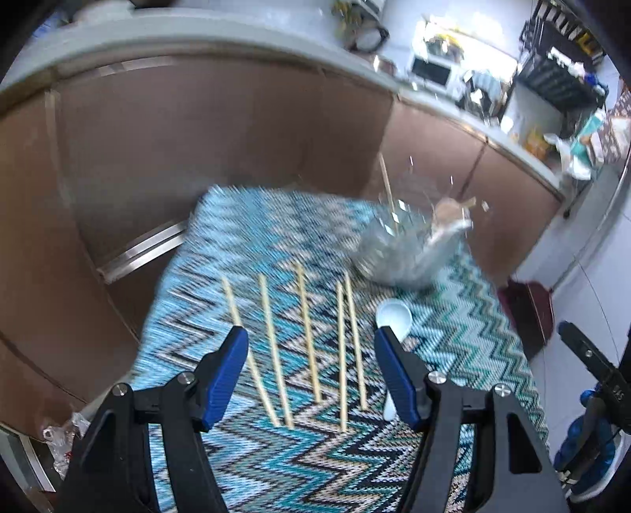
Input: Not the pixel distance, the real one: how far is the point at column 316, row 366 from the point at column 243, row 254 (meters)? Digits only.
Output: 0.186
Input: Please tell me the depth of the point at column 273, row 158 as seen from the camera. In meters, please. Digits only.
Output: 0.534
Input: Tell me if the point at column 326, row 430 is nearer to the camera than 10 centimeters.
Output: no
